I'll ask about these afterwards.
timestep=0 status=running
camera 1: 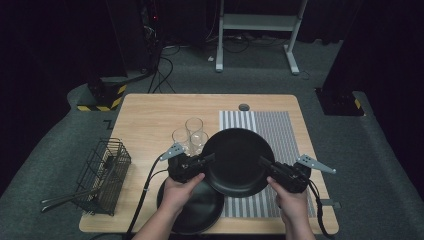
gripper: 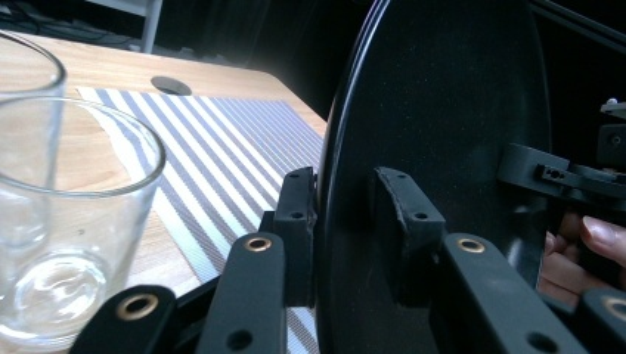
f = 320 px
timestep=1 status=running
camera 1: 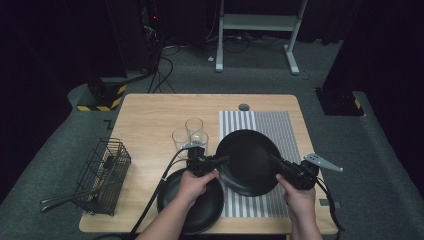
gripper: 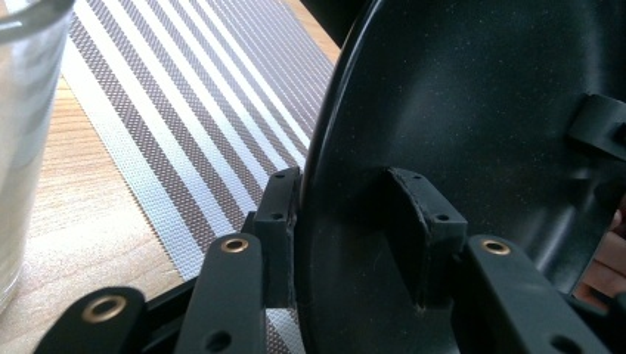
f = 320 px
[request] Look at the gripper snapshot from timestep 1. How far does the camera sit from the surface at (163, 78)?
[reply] About 20.6 cm.
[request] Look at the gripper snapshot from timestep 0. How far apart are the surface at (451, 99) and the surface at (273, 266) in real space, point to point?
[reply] About 14.1 cm.
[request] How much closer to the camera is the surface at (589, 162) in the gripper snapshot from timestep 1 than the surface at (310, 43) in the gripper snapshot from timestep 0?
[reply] 128.6 cm.
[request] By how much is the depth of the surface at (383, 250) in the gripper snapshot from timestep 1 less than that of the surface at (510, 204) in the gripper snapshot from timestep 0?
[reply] 10.3 cm.
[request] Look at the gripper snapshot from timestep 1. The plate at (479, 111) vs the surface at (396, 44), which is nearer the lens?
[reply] The surface at (396, 44).
